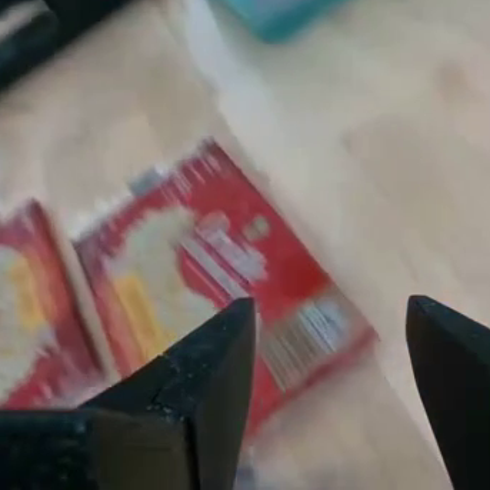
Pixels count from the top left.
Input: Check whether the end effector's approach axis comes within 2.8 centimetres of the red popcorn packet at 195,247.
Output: No.
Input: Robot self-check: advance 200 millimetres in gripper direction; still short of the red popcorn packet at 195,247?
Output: No.
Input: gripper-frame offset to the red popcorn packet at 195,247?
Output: Left by 5.7 centimetres / down by 3.4 centimetres / forward by 12.4 centimetres.
